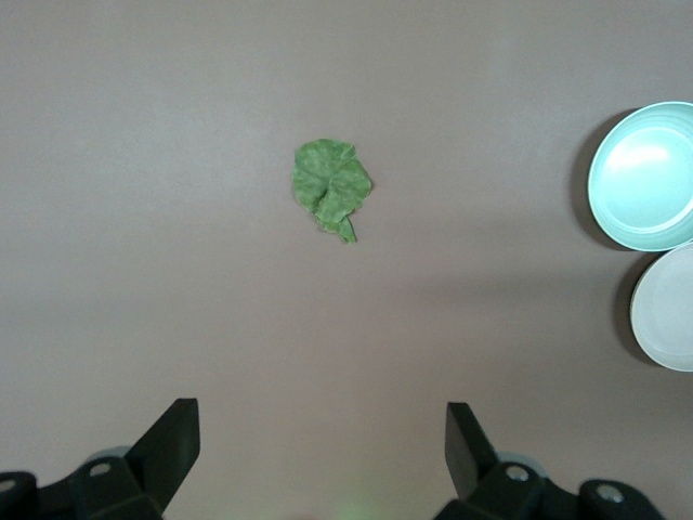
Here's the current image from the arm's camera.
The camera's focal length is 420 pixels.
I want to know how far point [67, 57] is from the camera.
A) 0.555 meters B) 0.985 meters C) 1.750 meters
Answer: A)
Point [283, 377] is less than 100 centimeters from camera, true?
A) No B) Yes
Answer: B)
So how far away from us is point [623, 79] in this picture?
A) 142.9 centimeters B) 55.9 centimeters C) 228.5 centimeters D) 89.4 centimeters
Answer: B)
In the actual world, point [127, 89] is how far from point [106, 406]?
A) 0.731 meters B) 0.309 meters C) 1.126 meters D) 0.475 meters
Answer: D)
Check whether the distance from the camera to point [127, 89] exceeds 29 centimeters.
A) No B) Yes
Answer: B)
